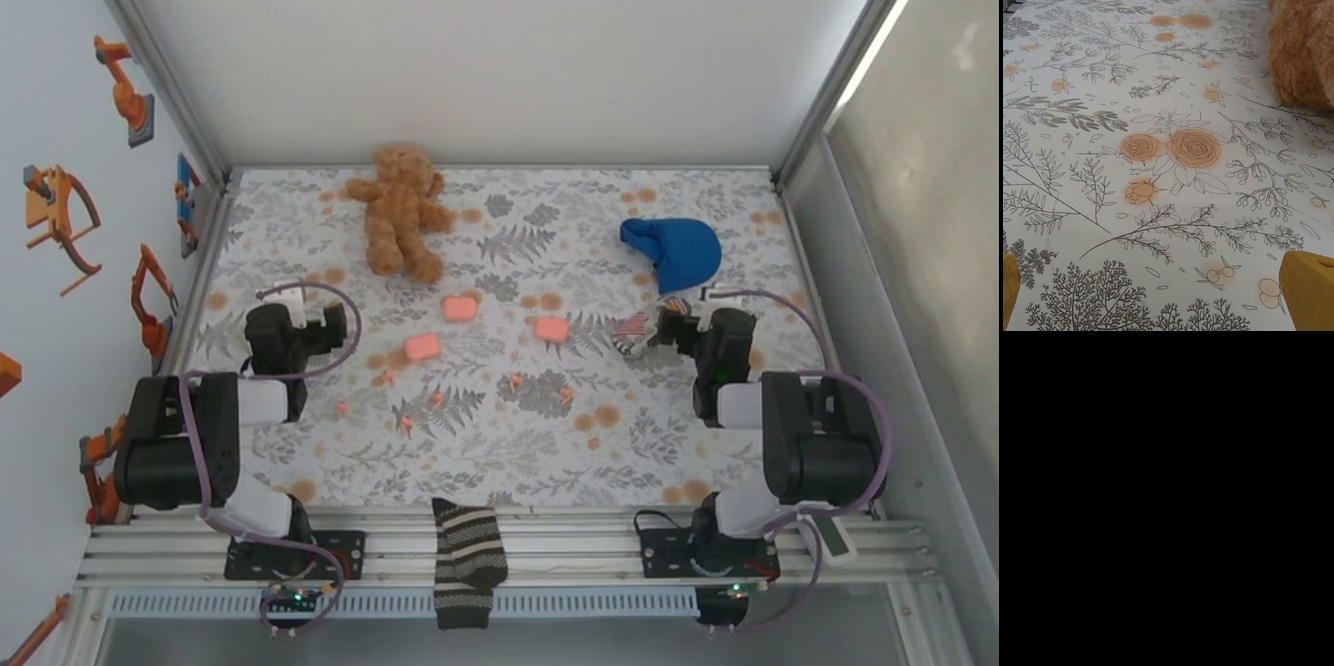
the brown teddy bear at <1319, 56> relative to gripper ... 112 mm right, 61 mm up, 121 mm forward.
